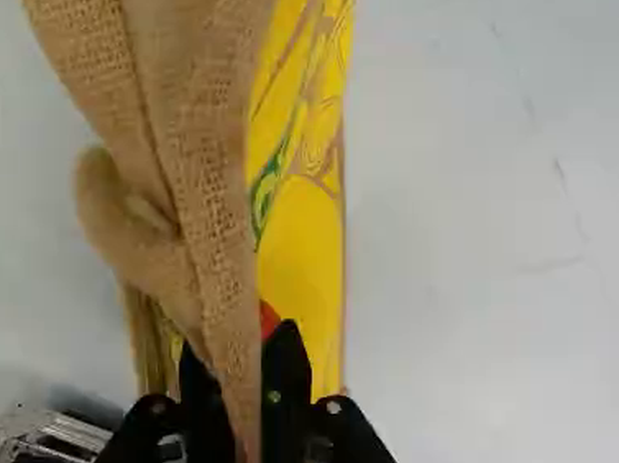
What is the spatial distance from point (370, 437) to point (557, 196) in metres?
0.49

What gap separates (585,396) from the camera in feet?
2.14

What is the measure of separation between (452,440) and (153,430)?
66.9cm

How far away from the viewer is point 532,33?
442 millimetres

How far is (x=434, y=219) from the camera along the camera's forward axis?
0.51 m

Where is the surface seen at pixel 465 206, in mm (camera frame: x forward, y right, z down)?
(506, 182, -29)

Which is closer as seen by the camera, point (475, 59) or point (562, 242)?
point (475, 59)

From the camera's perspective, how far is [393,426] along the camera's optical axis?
24.99 inches

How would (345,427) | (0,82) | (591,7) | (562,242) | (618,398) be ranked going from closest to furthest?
(345,427), (0,82), (591,7), (562,242), (618,398)

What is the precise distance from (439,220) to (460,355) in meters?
0.22

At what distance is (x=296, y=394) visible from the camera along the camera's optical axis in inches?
5.38

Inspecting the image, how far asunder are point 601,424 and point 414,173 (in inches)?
21.00

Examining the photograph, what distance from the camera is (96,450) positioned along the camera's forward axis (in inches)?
19.75

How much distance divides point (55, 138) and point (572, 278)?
26.10 inches

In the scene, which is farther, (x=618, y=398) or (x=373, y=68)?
(x=618, y=398)

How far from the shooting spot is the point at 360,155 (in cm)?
46.6

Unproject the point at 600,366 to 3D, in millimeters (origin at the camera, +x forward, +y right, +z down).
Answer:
(630, 413, 197)

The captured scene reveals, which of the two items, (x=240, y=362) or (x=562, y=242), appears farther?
(x=562, y=242)

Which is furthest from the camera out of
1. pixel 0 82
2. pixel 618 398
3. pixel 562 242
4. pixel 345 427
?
pixel 618 398

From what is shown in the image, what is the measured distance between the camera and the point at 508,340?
59.5 centimetres

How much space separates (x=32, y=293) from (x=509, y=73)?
2.076ft

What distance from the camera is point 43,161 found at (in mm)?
418

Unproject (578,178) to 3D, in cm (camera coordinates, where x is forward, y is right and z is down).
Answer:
(51.0, 30.6, -6.1)
